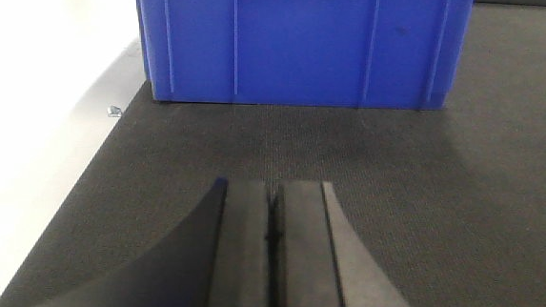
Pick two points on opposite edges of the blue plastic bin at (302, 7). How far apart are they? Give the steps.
Actual size ≈ 32.0 cm
Opposite edges: (137, 3), (468, 13)
Apparent size = √((468 - 137)² + (13 - 3)²) = 331 px
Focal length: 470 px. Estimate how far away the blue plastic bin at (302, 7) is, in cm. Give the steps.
Distance = focal length × actual size / apparent size = 470 × 32.0 / 331 = 45.4 cm
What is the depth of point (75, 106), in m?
0.527
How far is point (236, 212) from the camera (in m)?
0.098
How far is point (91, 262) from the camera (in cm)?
28.6
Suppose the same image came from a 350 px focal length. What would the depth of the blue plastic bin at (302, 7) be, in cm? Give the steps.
Distance = focal length × actual size / apparent size = 350 × 32.0 / 331 = 33.8 cm
